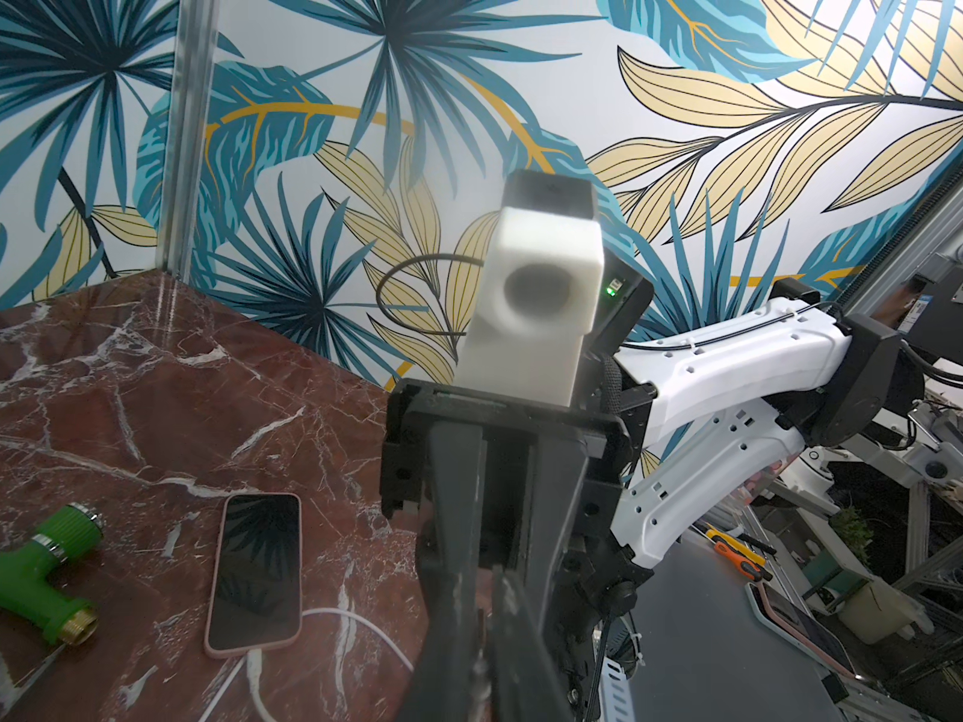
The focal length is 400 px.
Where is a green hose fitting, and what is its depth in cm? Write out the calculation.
Pixel: (20, 575)
Edge pixels: (14, 550), (61, 643)
Size in the image = √((61 − 14)² + (643 − 550)²) = 104 px
True size ≈ 7.6 cm
Depth = focal length × true size / size in the image = 400 × 7.6 / 104 = 29.2 cm
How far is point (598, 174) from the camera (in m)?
0.593
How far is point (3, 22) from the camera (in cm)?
40.3
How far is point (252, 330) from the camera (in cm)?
67.1
